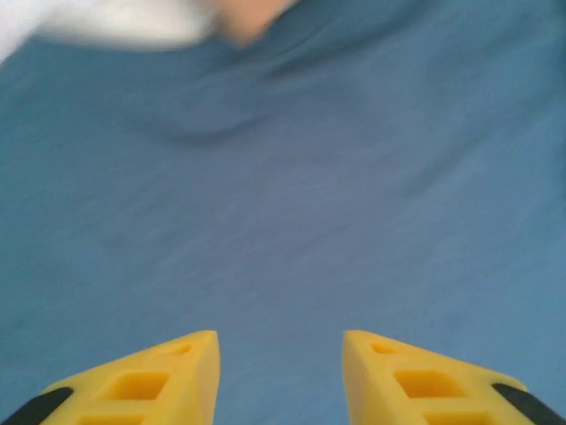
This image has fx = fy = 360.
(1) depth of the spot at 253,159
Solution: 20.8 cm
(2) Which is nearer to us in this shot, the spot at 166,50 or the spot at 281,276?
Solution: the spot at 166,50
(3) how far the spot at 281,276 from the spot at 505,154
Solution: 18.8 cm
